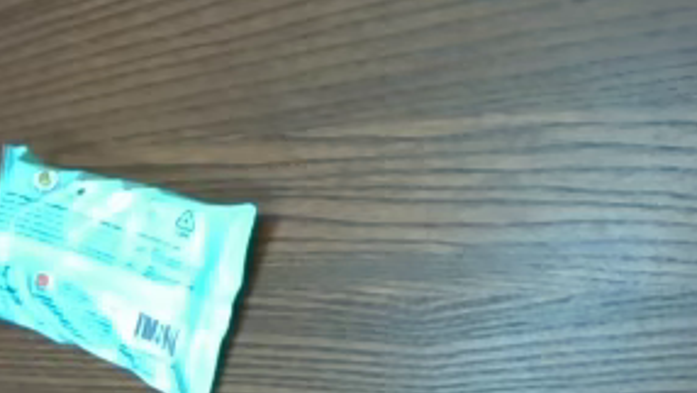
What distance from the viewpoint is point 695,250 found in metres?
0.285

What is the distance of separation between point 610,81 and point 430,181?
80mm

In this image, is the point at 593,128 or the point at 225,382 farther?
the point at 225,382

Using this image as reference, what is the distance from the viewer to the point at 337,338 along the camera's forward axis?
0.322 meters

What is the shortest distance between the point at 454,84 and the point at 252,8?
10.3cm

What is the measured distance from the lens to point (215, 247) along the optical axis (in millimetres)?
324

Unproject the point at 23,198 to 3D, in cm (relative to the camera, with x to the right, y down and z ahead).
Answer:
(-14.0, 0.2, 34.6)

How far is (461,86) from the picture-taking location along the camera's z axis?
0.329 metres

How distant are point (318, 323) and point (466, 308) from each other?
2.45 inches

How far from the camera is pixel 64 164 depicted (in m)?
0.383

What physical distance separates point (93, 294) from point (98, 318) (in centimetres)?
1.0

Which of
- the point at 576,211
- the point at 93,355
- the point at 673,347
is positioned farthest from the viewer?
the point at 93,355

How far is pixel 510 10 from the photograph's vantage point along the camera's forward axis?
0.329 metres

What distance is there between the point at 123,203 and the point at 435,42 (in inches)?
5.82

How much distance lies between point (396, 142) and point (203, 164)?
8.9cm

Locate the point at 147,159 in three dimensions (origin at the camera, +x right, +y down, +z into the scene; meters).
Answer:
(-0.092, -0.016, 0.369)

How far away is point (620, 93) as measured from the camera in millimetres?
307

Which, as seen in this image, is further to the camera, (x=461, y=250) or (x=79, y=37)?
(x=79, y=37)

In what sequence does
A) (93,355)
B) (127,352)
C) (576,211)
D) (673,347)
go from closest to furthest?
(673,347)
(576,211)
(127,352)
(93,355)

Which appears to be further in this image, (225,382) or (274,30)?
(274,30)

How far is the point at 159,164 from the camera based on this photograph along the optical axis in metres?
0.367

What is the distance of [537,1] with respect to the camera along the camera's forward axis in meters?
0.326

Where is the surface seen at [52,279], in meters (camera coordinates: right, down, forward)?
(-0.125, 0.036, 0.338)
